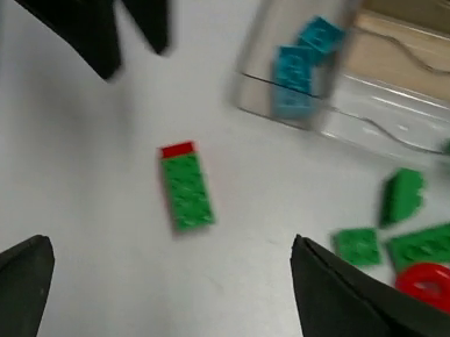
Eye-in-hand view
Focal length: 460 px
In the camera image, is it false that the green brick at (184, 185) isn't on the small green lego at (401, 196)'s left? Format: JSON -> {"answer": "yes"}
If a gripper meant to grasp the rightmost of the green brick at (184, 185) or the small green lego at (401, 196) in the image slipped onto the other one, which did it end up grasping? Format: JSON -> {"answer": "the green brick"}
